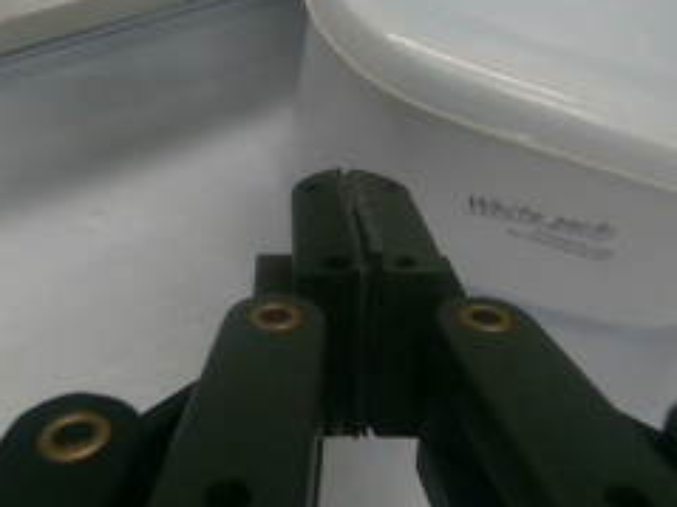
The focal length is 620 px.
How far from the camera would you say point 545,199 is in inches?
4.45

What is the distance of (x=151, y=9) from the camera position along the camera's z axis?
16.1 cm

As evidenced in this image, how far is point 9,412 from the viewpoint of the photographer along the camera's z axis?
11.3 cm

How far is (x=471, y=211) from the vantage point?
0.10 meters

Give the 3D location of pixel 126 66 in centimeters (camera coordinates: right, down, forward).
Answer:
(-5.7, -5.0, 15.9)

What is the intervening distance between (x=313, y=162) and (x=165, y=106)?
0.04 metres

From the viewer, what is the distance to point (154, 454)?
0.06 metres

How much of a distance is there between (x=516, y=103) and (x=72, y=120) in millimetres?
108

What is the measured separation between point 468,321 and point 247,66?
11.6 cm

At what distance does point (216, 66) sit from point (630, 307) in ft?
0.39

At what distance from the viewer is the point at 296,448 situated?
0.06 m

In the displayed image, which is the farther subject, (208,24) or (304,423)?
(208,24)

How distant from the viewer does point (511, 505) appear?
5.9 centimetres

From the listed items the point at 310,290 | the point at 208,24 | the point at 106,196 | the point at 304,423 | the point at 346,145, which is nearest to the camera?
the point at 304,423

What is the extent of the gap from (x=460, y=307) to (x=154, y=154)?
0.10 metres

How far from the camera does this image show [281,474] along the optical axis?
54 mm

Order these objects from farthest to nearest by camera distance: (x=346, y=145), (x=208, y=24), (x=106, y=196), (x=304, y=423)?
(x=208, y=24), (x=106, y=196), (x=346, y=145), (x=304, y=423)

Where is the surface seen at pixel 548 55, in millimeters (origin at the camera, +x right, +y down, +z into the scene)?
(32, -31, 96)

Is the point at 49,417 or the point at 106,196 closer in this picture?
the point at 49,417

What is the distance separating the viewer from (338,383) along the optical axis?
8.5cm

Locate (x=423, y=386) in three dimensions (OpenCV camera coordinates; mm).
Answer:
(11, 18, 83)
